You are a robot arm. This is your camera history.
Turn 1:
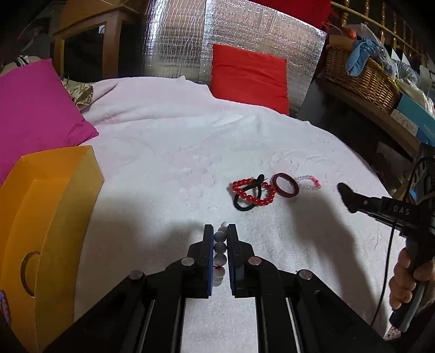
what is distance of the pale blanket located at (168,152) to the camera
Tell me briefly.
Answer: Somewhere near 283 mm.
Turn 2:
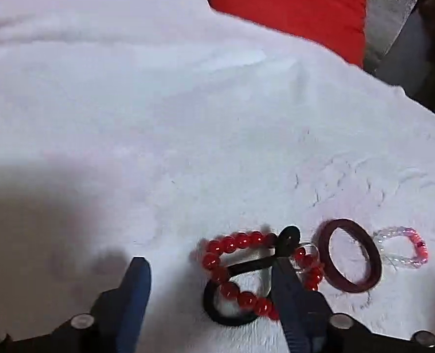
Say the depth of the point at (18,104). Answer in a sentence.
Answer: The point at (18,104) sits about 194 mm away.
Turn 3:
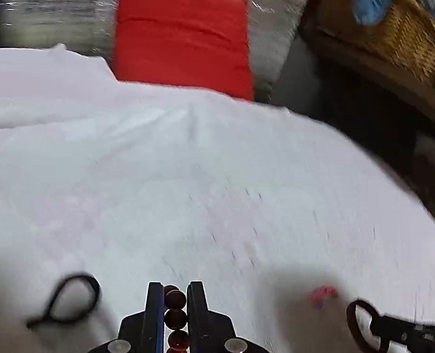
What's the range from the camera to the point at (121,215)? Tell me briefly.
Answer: 260 mm, roughly.
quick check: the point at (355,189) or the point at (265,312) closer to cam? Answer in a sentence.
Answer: The point at (265,312) is nearer.
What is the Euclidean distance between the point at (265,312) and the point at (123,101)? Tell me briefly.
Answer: About 411 mm.
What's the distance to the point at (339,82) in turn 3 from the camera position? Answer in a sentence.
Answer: The depth is 1098 mm.
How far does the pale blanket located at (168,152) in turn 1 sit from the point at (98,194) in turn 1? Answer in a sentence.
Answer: It's about 142 mm.
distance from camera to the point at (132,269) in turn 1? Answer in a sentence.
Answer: It's about 139 mm away.
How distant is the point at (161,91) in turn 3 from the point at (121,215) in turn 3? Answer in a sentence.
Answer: It comes to 366 mm.
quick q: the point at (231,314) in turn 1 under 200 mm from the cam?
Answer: yes
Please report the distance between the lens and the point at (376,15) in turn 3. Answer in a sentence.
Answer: Its depth is about 584 mm.
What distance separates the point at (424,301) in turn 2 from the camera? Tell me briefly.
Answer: Estimated at 167 mm.
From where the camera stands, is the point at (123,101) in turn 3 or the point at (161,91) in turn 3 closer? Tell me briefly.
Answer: Going with the point at (123,101) in turn 3.
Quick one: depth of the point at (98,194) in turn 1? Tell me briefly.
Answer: Depth: 190 mm.
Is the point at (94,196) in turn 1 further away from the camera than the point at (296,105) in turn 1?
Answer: no
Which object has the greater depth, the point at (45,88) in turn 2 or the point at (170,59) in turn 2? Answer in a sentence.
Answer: The point at (170,59) in turn 2 is further.
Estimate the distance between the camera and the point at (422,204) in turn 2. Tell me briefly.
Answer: Depth: 248 mm.
